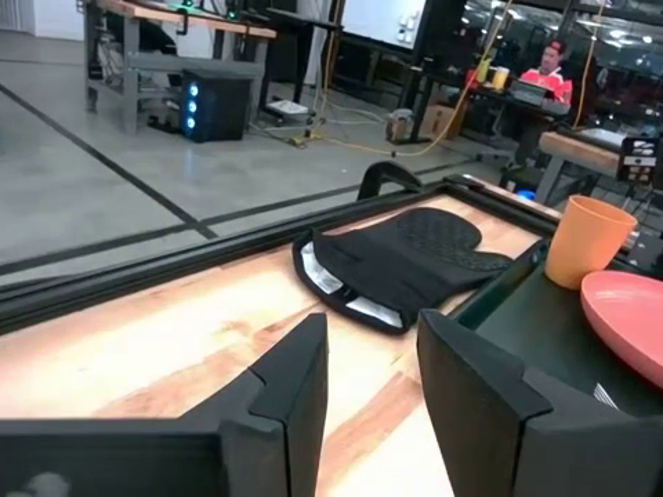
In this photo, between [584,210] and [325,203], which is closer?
[584,210]

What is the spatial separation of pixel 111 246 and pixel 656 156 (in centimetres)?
201.5

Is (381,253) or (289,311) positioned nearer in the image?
(289,311)

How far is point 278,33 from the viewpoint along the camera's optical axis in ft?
14.057

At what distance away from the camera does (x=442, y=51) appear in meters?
4.593

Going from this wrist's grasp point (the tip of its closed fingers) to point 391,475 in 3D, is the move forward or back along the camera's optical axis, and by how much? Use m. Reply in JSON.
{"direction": "forward", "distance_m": 0.156}

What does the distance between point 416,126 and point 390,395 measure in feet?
17.141

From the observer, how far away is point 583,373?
15.64 inches

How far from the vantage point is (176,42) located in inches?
139.79

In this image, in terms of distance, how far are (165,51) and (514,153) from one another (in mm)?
3799

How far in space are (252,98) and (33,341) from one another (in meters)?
3.905

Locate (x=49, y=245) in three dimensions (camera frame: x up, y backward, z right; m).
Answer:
(0.015, -1.899, -1.210)

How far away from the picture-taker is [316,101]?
535.8 centimetres

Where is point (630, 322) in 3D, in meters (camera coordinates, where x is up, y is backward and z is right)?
(-0.083, -0.495, 0.334)

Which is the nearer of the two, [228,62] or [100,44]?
[100,44]

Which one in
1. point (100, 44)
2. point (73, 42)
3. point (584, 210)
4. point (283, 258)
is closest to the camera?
point (283, 258)

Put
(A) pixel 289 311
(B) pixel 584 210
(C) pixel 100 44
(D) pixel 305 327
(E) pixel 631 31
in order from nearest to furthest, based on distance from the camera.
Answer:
(D) pixel 305 327, (A) pixel 289 311, (B) pixel 584 210, (C) pixel 100 44, (E) pixel 631 31

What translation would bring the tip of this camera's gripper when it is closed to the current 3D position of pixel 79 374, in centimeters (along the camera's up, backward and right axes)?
(-6.1, -17.4, -17.2)

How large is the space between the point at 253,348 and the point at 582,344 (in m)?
0.325

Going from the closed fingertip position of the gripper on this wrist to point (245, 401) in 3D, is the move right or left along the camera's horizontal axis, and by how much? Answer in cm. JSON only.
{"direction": "left", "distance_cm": 2.2}

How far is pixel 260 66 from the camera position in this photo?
3.882m

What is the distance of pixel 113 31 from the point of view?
331.6 cm

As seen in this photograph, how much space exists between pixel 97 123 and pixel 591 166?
3315 mm

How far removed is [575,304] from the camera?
1.710 feet

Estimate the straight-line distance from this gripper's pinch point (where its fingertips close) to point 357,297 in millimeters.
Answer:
306

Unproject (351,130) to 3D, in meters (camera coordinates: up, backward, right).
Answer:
(1.315, -5.003, 0.222)

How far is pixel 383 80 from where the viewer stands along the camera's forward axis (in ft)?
19.943
